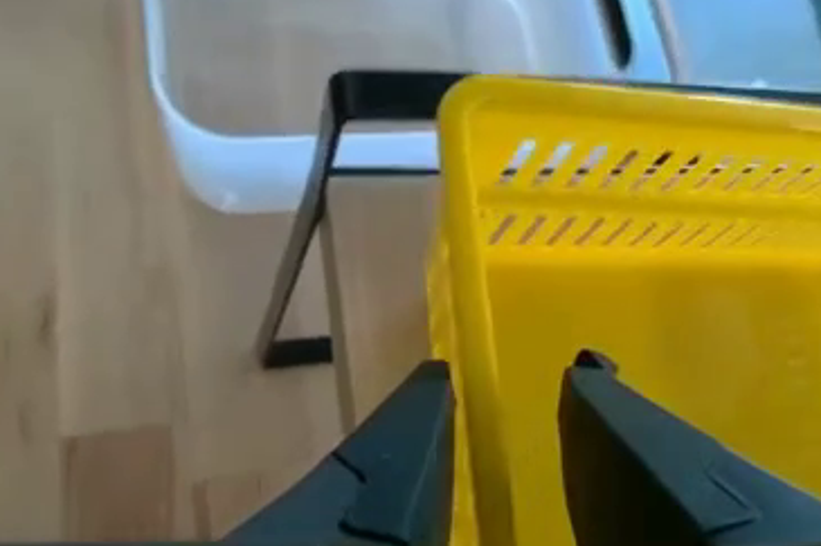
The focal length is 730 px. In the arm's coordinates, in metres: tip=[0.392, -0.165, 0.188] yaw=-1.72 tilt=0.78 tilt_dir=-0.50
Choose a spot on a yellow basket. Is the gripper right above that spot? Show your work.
Yellow basket: at (788, 311)
Going straight down, the gripper lands at: (508, 388)
Gap right in the picture ≈ 0.099 m
Gap up in the picture ≈ 0.035 m
Picture right, in the arm's axes = (cos(yaw), sin(yaw)) = (cos(-1.72), sin(-1.72)) = (-0.149, -0.989)
Picture up, in the arm's axes = (-sin(yaw), cos(yaw)) = (0.989, -0.149)
Move = gap right · picture right + gap up · picture up = 0.099 · (-0.149, -0.989) + 0.035 · (0.989, -0.149) = (0.020, -0.103) m
Target = tip + move = (0.392, -0.165) + (0.020, -0.103) = (0.412, -0.268) m
Distance to move = √(0.020² + (-0.103)²) = 0.105 m
Lined up (within 0.02 m)? 0.105 ≥ 0.02, so no
